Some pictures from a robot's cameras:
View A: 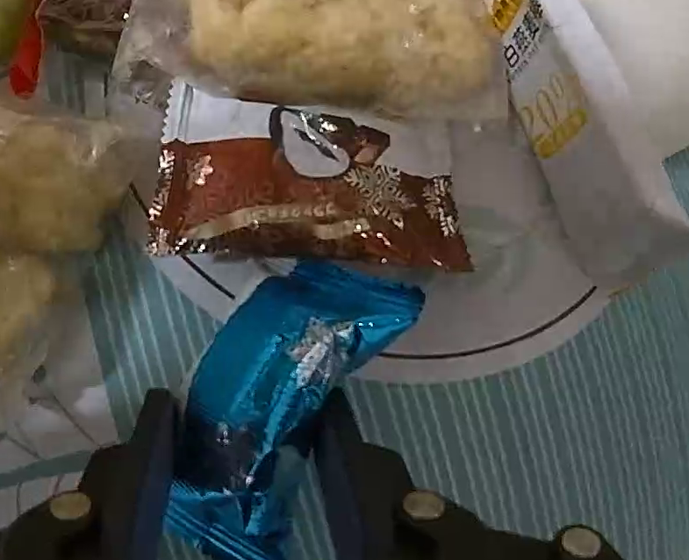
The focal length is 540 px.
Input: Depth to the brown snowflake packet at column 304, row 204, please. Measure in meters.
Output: 0.130 m.
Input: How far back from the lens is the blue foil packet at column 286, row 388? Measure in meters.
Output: 0.109 m.
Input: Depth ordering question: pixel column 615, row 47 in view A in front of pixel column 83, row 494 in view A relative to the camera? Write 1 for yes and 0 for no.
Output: 0
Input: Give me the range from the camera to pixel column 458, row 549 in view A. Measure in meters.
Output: 0.073 m.
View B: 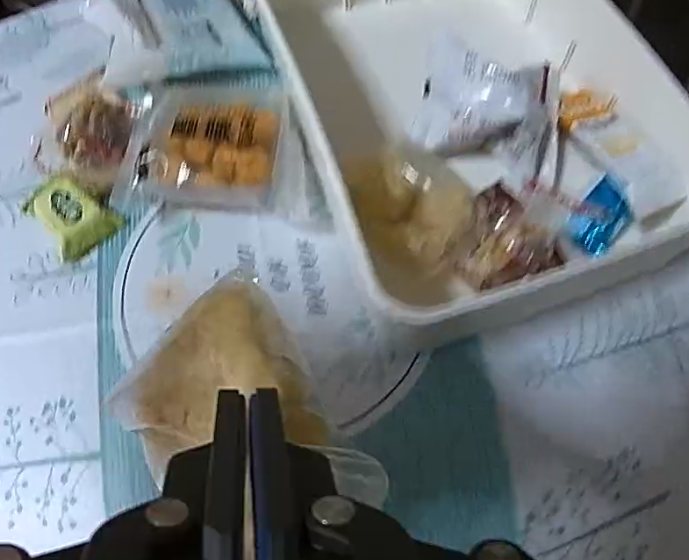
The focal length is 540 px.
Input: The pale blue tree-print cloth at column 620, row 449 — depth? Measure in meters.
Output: 0.291 m.
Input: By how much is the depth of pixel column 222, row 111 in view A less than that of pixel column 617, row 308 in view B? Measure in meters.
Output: 0.196 m.
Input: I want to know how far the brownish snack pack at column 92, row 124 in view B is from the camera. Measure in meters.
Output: 0.336 m.
